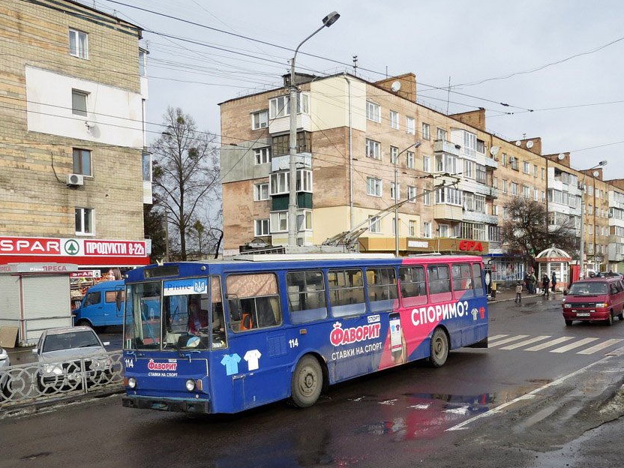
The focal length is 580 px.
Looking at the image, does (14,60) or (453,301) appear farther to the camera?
(14,60)

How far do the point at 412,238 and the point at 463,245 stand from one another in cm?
810

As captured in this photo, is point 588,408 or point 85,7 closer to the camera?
point 588,408

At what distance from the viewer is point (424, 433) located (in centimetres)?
852

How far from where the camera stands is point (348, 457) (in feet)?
24.7

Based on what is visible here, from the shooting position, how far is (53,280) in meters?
22.8

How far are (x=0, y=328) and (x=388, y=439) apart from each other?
1957 centimetres

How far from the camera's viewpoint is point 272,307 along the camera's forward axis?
33.3 feet

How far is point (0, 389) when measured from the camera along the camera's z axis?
38.6 ft

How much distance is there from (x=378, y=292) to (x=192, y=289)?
4892 millimetres

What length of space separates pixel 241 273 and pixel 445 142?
143 feet

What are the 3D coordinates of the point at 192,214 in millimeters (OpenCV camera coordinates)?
(-9549, -1498, 48099)

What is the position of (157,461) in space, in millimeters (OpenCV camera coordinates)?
(-2066, 3067, 7893)

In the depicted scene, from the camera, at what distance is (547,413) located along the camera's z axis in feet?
30.5

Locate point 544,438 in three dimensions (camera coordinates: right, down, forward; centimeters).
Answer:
(330, 289, 791)

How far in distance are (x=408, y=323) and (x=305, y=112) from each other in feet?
101

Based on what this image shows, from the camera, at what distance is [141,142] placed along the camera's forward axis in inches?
1217

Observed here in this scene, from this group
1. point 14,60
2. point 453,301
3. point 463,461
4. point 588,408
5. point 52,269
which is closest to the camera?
point 463,461

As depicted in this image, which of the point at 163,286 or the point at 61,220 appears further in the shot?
the point at 61,220

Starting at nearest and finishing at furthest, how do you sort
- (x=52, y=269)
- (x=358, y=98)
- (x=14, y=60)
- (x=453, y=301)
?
(x=453, y=301), (x=52, y=269), (x=14, y=60), (x=358, y=98)

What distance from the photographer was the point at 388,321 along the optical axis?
511 inches

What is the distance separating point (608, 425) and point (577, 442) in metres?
1.10

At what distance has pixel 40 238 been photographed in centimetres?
2674
